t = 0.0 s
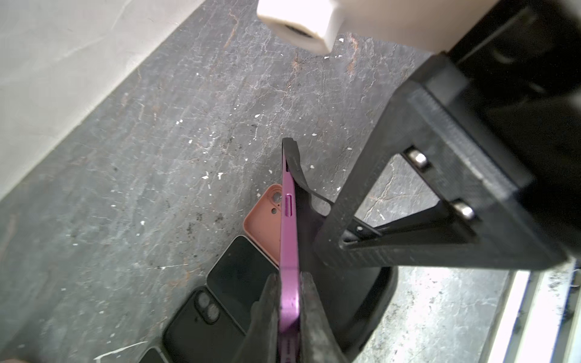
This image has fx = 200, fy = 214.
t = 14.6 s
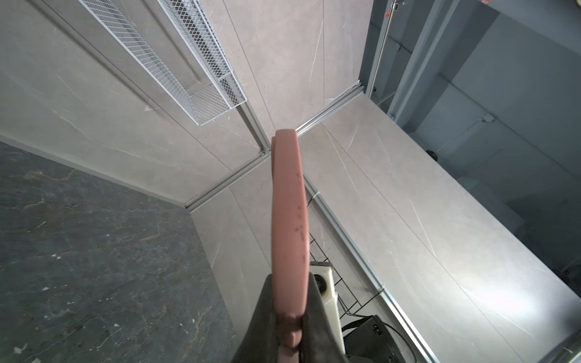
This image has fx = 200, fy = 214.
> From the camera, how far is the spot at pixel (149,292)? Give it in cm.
45.5
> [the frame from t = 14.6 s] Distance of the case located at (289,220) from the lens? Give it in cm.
7.0
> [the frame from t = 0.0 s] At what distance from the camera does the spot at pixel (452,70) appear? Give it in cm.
6.1
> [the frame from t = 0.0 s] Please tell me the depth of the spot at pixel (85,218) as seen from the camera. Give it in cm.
33.1
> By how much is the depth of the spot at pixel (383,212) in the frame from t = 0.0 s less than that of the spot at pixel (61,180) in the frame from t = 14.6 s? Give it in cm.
16.6
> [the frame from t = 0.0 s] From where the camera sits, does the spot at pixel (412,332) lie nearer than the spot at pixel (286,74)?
yep
